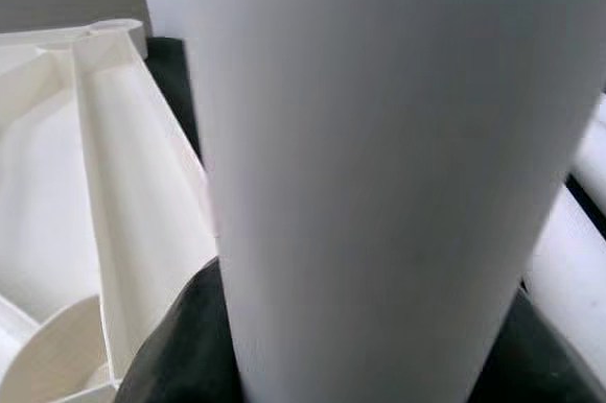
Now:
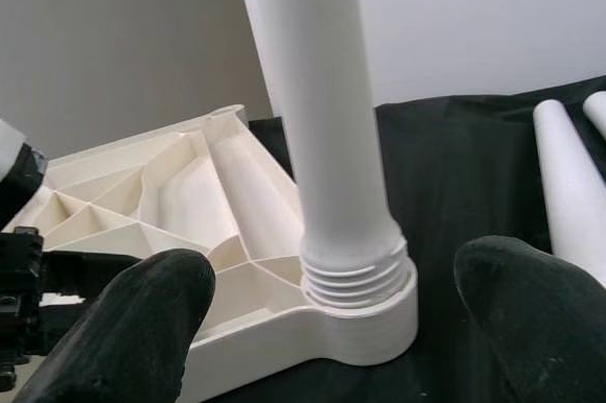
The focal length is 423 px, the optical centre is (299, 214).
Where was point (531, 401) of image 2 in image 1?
on the gripper
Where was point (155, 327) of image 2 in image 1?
on the gripper
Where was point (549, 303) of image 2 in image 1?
on the gripper
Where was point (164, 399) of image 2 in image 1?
on the gripper
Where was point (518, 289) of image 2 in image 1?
on the gripper
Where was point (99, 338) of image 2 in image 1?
on the gripper
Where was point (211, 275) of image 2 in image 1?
on the gripper
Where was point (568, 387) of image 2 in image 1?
on the gripper
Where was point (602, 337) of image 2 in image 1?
on the gripper
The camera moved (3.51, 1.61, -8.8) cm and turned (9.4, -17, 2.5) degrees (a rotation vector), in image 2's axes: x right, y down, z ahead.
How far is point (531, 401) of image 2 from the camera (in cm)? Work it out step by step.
In image 1: it moves with the camera, so can't triangulate
Estimated depth ≈ 7.4 cm
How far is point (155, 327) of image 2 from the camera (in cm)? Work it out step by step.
In image 1: it moves with the camera, so can't triangulate
Estimated depth ≈ 7.1 cm
